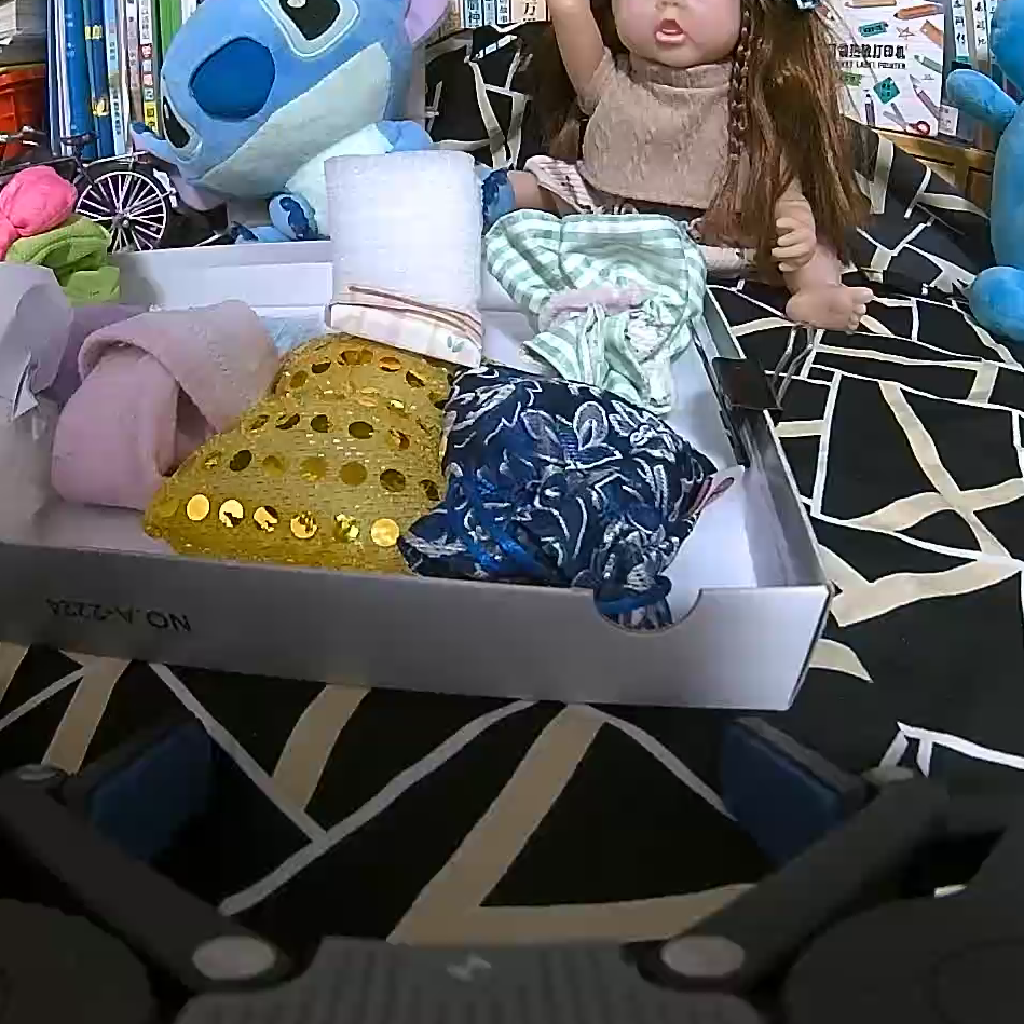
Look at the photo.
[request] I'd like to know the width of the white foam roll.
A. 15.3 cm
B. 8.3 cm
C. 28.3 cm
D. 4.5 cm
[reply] D
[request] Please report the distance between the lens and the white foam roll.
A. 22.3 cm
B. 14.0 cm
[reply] A
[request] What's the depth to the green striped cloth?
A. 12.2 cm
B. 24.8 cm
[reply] B
